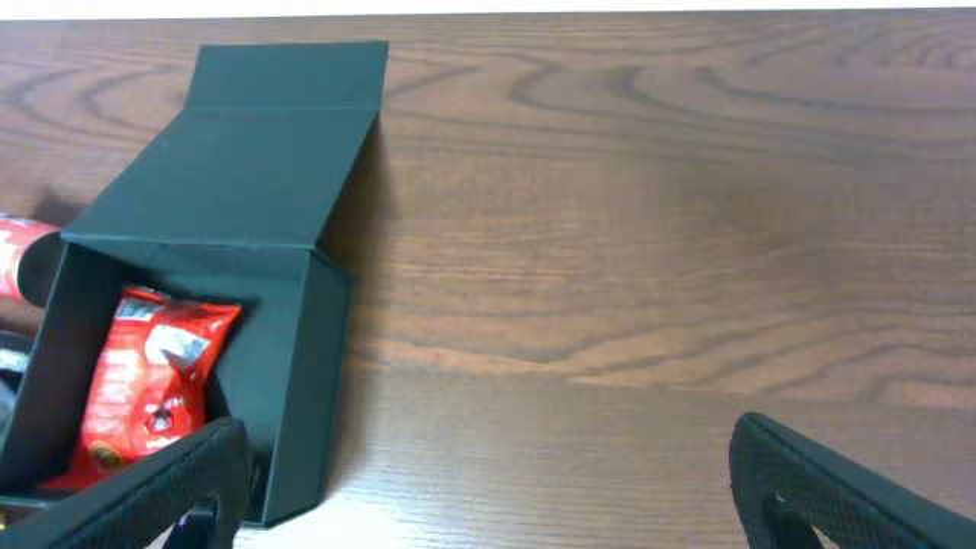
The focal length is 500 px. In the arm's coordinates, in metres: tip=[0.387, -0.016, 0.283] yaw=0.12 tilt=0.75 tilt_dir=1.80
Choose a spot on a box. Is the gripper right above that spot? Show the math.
Box: pixel (202, 227)
Where the gripper would land: (523, 439)
Offset right in the image ≈ -0.231 m
Offset up in the image ≈ 0.147 m
Image right, in the arm's axes = (cos(yaw), sin(yaw)) = (cos(0.12), sin(0.12)) = (0.993, 0.120)
Image up, in the arm's axes = (-sin(yaw), cos(yaw)) = (-0.120, 0.993)
Move = offset right * image right + offset up * image up = -0.231 * (0.993, 0.120) + 0.147 * (-0.120, 0.993) = (-0.247, 0.118) m
Target = tip + move = (0.387, -0.016) + (-0.247, 0.118) = (0.140, 0.102) m
Length of the move = sqrt((-0.247)^2 + 0.118^2) = 0.274 m
Lined up (within 0.02 m)? 0.274 >= 0.02, so no
